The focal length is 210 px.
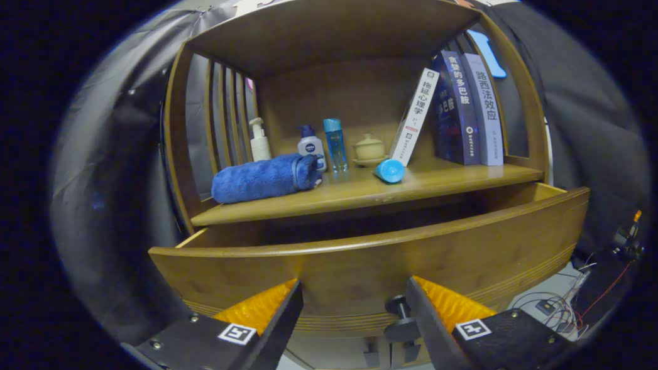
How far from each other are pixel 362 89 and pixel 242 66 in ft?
1.10

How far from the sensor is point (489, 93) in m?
0.24

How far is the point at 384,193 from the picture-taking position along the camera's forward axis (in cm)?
21.7

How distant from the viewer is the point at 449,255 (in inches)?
5.29

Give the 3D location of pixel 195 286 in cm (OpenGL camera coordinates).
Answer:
(-15.7, -12.2, -16.8)

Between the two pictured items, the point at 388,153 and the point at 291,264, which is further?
the point at 388,153

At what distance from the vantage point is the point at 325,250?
0.468 feet

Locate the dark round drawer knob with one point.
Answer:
(402, 311)

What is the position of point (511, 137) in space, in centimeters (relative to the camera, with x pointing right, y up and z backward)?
(69.1, 24.3, -54.3)

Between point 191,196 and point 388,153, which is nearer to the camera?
point 191,196

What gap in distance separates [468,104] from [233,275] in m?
0.44

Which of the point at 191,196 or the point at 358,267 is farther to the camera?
the point at 191,196

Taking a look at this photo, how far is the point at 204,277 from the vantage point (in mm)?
163

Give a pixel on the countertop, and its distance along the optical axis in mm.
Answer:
(388, 190), 229 mm

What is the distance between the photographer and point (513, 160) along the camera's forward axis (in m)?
0.25

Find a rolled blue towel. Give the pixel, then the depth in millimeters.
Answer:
[263, 178], 285 millimeters

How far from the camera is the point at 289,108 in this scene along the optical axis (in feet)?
1.76

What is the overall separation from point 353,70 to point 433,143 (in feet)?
1.09

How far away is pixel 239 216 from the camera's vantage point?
242mm

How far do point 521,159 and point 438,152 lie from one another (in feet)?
0.79
